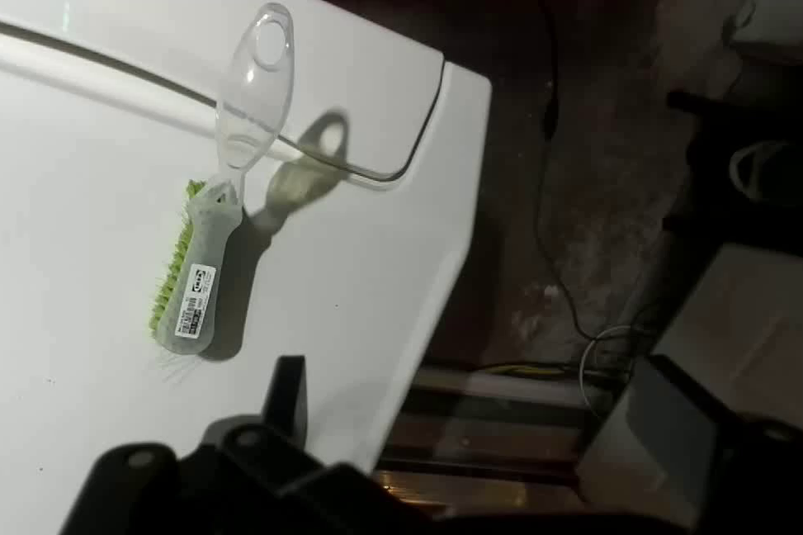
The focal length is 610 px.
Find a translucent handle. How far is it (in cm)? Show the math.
Location: (259, 77)
Edge pixels: (222, 81), (291, 97)
Size in pixels = sqrt((291 - 222)^2 + (97 - 81)^2) = 71 px
Actual size ≈ 5.4 cm
Depth = focal length * actual size / size in pixels = 610 * 5.4 / 71 = 46.4 cm
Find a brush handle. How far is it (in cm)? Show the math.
Location: (182, 331)
Edge pixels: (179, 354), (222, 183)
Size in pixels = sqrt((222 - 179)^2 + (354 - 183)^2) = 176 px
Actual size ≈ 14.5 cm
Depth = focal length * actual size / size in pixels = 610 * 14.5 / 176 = 50.3 cm
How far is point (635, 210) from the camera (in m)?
1.680
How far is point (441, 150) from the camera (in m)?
0.535
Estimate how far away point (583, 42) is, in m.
1.467
